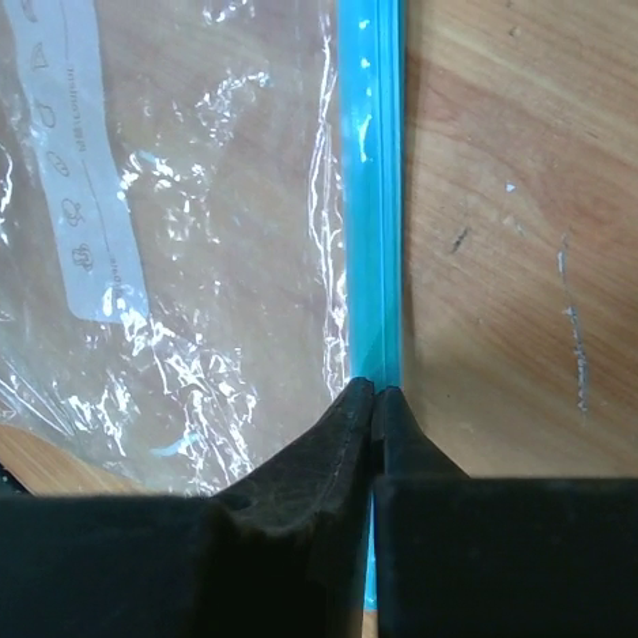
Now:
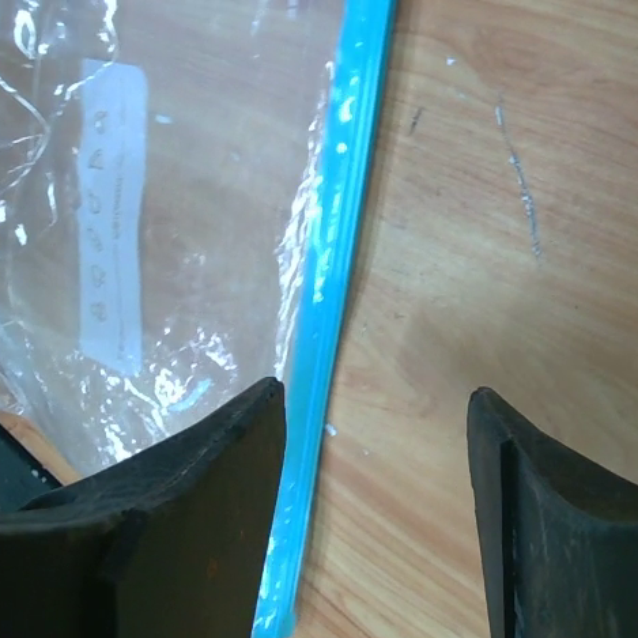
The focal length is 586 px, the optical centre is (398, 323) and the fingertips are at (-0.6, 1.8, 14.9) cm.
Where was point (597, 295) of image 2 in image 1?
out of view
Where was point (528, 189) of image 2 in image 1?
[583, 345]
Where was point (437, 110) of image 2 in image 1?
[487, 236]
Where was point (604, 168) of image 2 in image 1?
out of view
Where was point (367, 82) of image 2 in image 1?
[389, 172]
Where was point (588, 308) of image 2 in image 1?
[631, 473]
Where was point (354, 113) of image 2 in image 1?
[378, 212]
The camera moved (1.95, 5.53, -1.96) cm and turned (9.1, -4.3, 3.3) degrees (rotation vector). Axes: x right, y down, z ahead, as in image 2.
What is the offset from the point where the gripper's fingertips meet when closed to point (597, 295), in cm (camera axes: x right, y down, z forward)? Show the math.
In image 1: out of view, so can't triangulate
Estimated depth ≈ 14.0 cm
Right of the camera = (x − centre x) × depth / focal length = (597 − 398) × 14.0 / 586 = 4.8 cm
Down from the camera = (y − centre y) × depth / focal length = (295 − 323) × 14.0 / 586 = -0.7 cm
From the fingertips = (right, down, depth) − fingertips = (4.8, -0.7, 14.0) − (-0.6, 1.8, 14.9) = (5.4, -2.5, -0.9) cm
Would the fingertips close on that exact spot? no
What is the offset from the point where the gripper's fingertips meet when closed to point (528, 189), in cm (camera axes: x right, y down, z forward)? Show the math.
In image 1: (583, 345)
Lens distortion: small
Corrected for the turn = (583, 345) rotated by (-9.1, 4.3, -3.3) degrees = (640, 429)
Shift in y = 429 − 189 = 240 px
Pixels from centre = 429 − 323 = 106 px
Depth = (focal length × move down − pixels from centre × move ahead) / shift = (586 × 5.53 − 106 × (-1.96)) / 240 = (3240.58 − (-207.76)) / 240 = 3448.34 / 240 = 14.4 cm
Right of the camera = (x − centre x) × depth / focal length = (528 − 398) × 14.4 / 586 = 3.2 cm
Down from the camera = (y − centre y) × depth / focal length = (189 − 323) × 14.4 / 586 = -3.3 cm
From the fingertips = (right, down, depth) − fingertips = (3.2, -3.3, 14.4) − (-0.6, 1.8, 14.9) = (3.8, -5.1, -0.5) cm
Would the fingertips close on that exact spot? no
